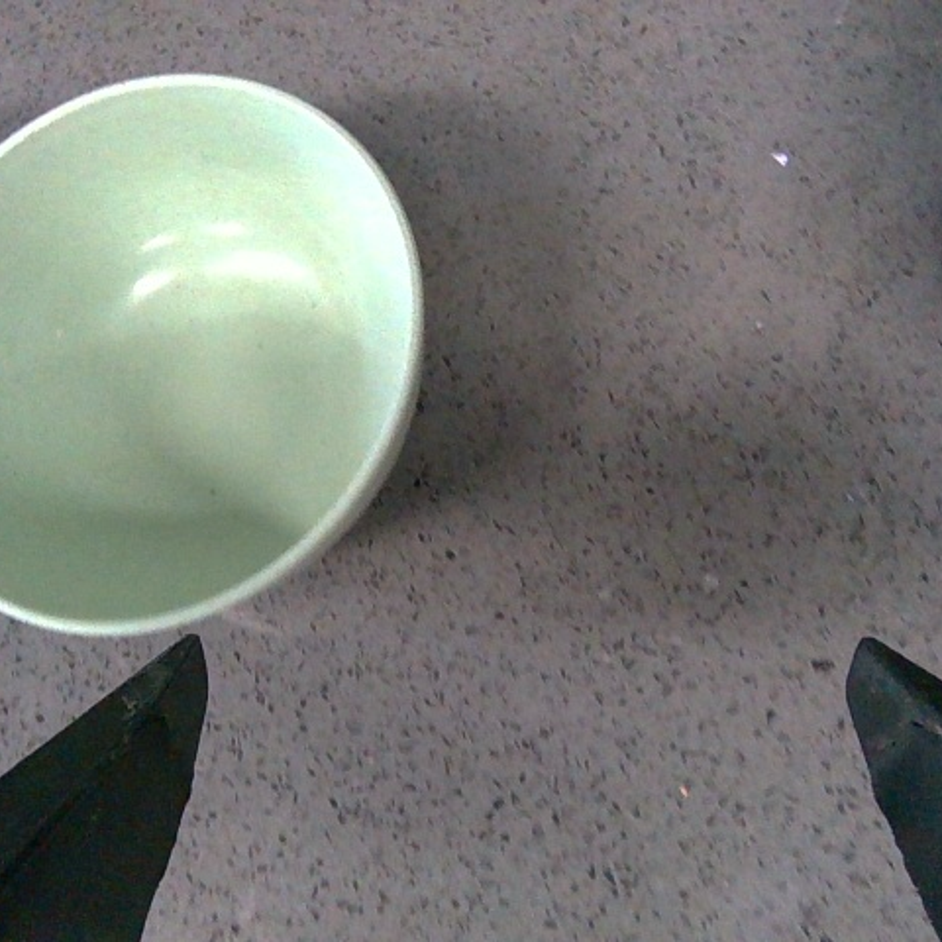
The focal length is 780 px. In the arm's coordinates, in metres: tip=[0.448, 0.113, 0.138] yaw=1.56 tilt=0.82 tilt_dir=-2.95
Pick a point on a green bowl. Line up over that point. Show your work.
Green bowl: at (152, 344)
Going straight down, the gripper lands at: (555, 678)
Offset right in the picture ≈ -0.119 m
Offset up in the picture ≈ 0.098 m
Picture right, in the arm's axes = (cos(yaw), sin(yaw)) = (cos(1.56), sin(1.56)) = (0.011, 1.000)
Picture up, in the arm's axes = (-sin(yaw), cos(yaw)) = (-1.000, 0.011)
Move = offset right * picture right + offset up * picture up = -0.119 * (0.011, 1.000) + 0.098 * (-1.000, 0.011) = (-0.099, -0.118) m
New position = tip + move = (0.448, 0.113) + (-0.099, -0.118) = (0.349, -0.005) m
Distance to move = sqrt((-0.099)^2 + (-0.118)^2) = 0.154 m
Lined up already (within 0.02 m)? 0.154 >= 0.02, so no
